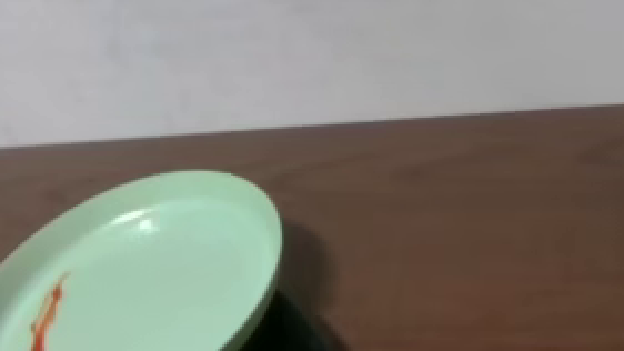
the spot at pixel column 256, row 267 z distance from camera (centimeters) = 39.6
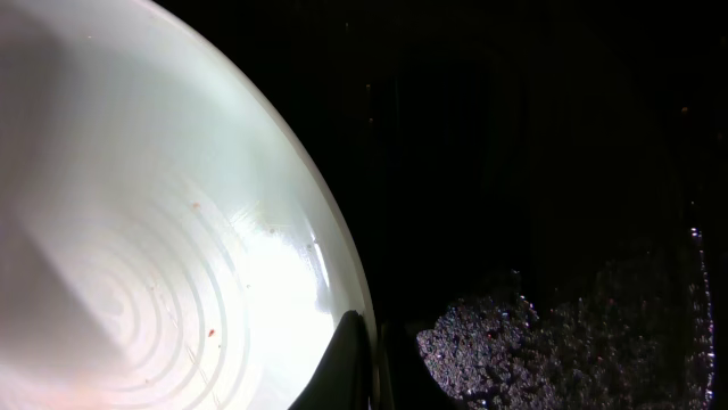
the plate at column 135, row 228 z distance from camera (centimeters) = 10.7
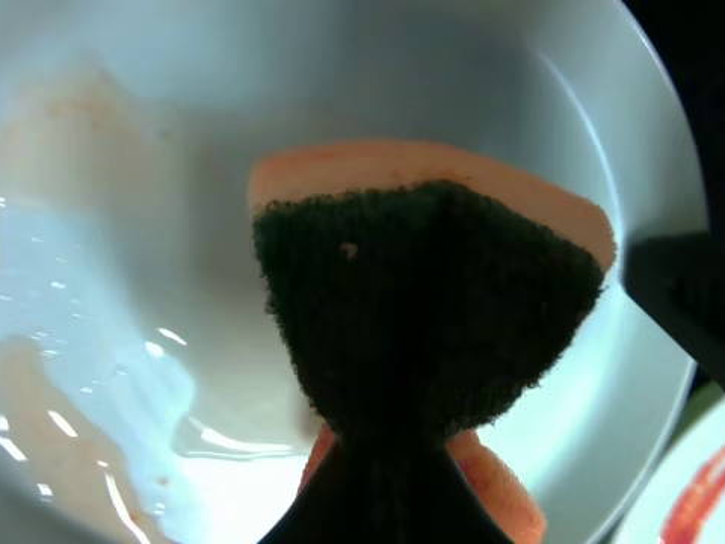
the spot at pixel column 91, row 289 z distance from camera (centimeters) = 11.7
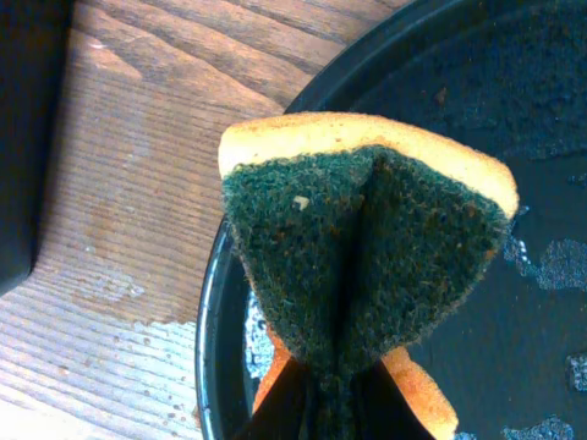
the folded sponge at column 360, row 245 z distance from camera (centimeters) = 7.4
